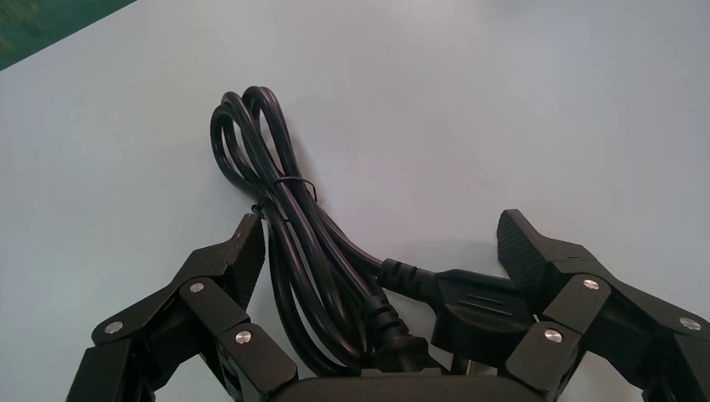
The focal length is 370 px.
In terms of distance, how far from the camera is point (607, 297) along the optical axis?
97mm

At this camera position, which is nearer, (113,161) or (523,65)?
(523,65)

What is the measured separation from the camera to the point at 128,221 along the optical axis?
0.778ft

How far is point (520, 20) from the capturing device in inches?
8.85

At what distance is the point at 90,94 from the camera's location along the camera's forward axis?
31.7cm

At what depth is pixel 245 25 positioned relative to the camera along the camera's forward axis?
299mm

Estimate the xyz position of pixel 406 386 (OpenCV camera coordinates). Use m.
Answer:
(0.010, 0.036, 0.071)

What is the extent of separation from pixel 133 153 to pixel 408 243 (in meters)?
0.216

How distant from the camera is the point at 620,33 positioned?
201mm

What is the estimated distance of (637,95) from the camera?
0.596 feet

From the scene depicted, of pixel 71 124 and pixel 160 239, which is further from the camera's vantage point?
pixel 71 124

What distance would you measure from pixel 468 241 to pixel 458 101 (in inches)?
3.37

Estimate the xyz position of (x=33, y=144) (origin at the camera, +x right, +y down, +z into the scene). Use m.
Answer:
(-0.276, -0.052, 0.309)

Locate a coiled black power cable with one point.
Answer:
(289,217)

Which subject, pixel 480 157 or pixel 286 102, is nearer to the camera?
pixel 480 157

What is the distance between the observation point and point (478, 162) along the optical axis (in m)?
0.187

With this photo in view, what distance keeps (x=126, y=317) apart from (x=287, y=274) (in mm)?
69

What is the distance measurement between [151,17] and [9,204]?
0.207 metres
